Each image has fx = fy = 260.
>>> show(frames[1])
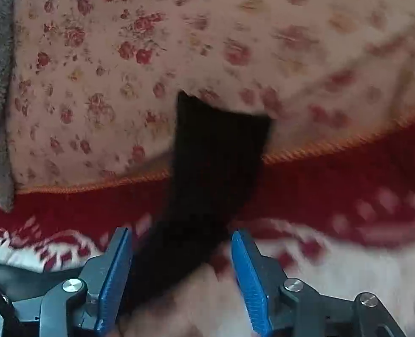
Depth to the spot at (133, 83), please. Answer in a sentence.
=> The z-distance from the camera to the spot at (133, 83) is 299 millimetres.
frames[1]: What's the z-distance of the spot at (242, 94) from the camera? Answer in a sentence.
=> From the lens, the spot at (242, 94) is about 266 millimetres away.
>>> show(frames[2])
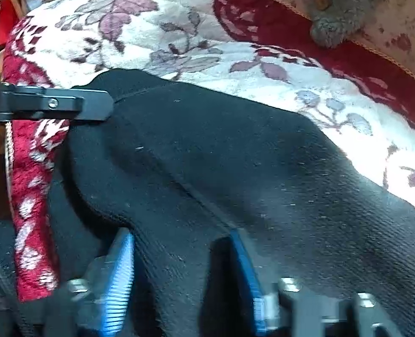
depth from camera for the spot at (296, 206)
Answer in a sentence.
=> The estimated depth of the spot at (296, 206) from the camera is 118 millimetres.
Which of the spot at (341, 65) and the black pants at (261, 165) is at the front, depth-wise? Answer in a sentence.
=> Of the spot at (341, 65) and the black pants at (261, 165), the lower depth value goes to the black pants at (261, 165).
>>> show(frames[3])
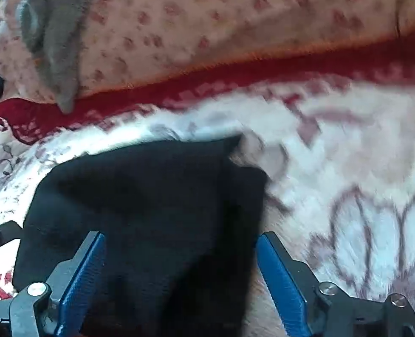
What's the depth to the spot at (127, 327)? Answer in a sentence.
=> The camera sees the spot at (127, 327) at a depth of 123 millimetres.
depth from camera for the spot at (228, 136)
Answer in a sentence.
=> The picture puts the spot at (228, 136) at a depth of 255 millimetres.
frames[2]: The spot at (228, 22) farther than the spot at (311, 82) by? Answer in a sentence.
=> The spot at (228, 22) is more remote from the camera than the spot at (311, 82) by 141 millimetres.
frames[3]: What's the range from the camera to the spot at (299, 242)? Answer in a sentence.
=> Measured from the camera, the spot at (299, 242) is 159 millimetres away.
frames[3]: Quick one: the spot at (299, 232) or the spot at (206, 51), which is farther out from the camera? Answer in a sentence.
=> Comparing the spot at (299, 232) and the spot at (206, 51), the more distant object is the spot at (206, 51).
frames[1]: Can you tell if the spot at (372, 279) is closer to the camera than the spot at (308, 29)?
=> yep
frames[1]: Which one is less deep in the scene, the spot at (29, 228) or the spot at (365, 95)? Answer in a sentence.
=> Out of the spot at (29, 228) and the spot at (365, 95), closest to the camera is the spot at (365, 95).
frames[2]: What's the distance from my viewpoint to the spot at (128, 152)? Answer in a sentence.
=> From where the picture was taken, the spot at (128, 152) is about 144 millimetres away.
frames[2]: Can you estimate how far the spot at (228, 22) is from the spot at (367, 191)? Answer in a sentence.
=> From the spot at (367, 191) to the spot at (228, 22) it is 390 millimetres.
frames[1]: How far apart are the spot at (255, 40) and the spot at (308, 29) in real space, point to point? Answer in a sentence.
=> From the spot at (255, 40) to the spot at (308, 29) it is 59 millimetres.
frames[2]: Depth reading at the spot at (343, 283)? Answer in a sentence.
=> From the lens, the spot at (343, 283) is about 94 millimetres away.
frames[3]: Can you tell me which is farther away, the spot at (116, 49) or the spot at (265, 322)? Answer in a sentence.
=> Measured from the camera, the farther of the spot at (116, 49) and the spot at (265, 322) is the spot at (116, 49).
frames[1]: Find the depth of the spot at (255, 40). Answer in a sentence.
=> The depth of the spot at (255, 40) is 248 millimetres.
